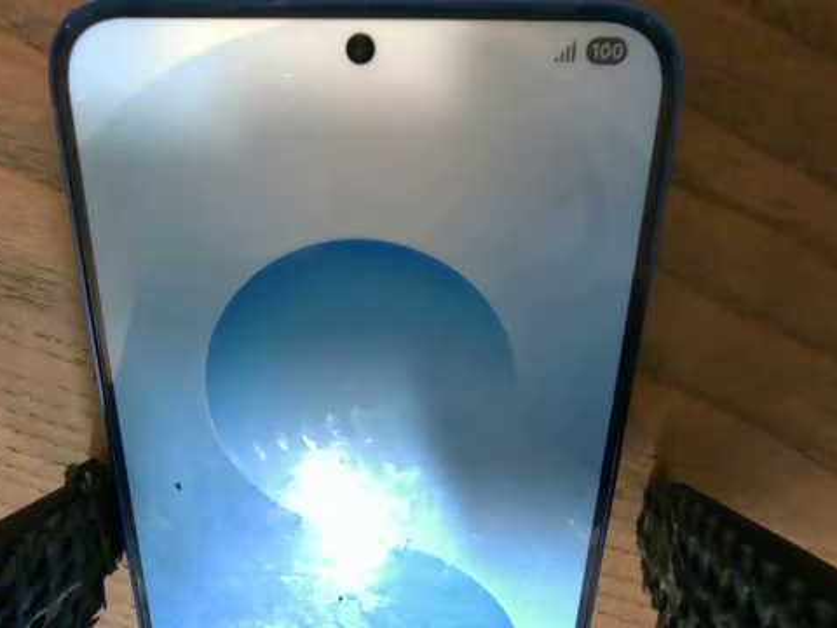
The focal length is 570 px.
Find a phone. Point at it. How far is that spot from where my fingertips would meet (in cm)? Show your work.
Where the fingertips would meet: at (377, 515), depth ≈ 9.5 cm
Phone: at (365, 175), depth ≈ 7.3 cm
Ahead = object depth - fingertip depth = 7.3 - 9.5 = -2.2 cm
Right of the fingertips ≈ -0.1 cm
Down from the fingertips ≈ -5.2 cm
Straight-line distance = √(ahead² + right² + down²) = √((-2.2)² + (-0.1)² + (-5.2)²) = 5.6 cm
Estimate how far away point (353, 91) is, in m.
0.07
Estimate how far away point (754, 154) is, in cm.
7.5
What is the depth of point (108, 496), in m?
0.10
